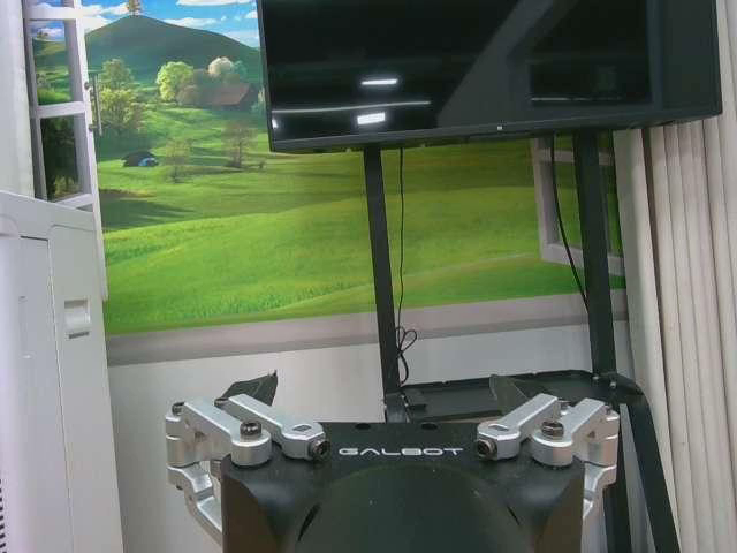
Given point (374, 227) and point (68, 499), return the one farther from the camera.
point (374, 227)
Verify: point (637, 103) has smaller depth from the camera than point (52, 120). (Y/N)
Y
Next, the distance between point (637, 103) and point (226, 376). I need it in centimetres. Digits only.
115.4
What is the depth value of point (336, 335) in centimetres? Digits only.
118.3
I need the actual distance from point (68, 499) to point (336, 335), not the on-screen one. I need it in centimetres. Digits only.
64.7
